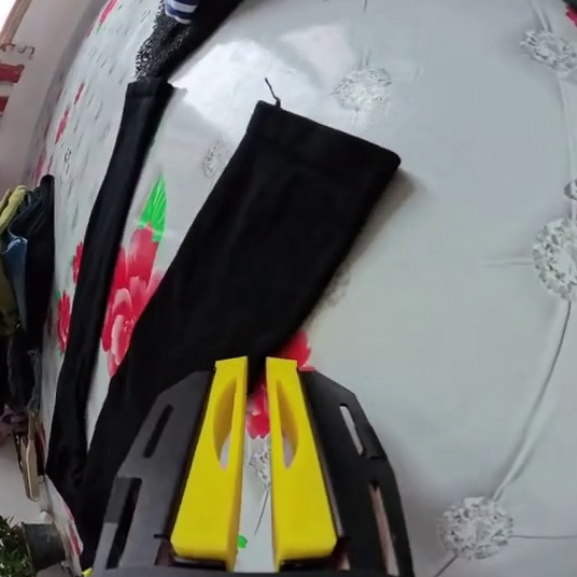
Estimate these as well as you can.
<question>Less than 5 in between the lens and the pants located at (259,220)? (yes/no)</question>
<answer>No.</answer>
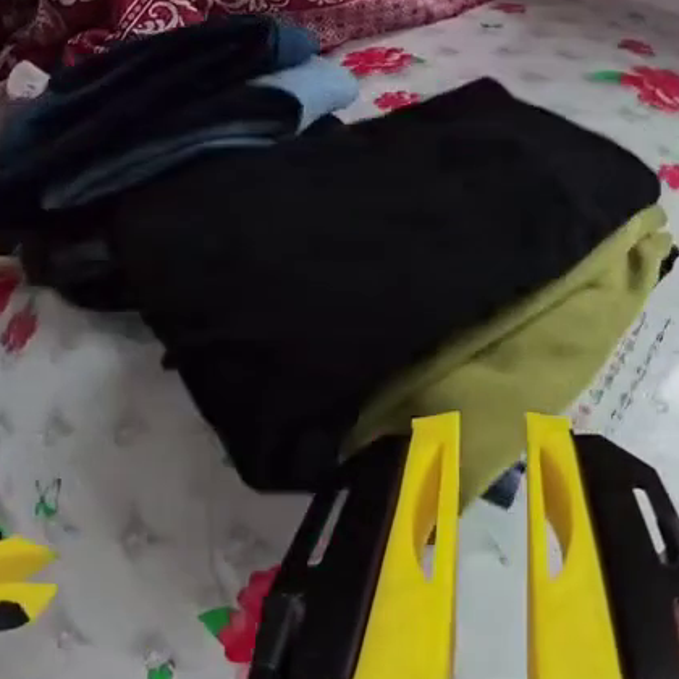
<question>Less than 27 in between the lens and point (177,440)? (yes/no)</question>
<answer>Yes.</answer>
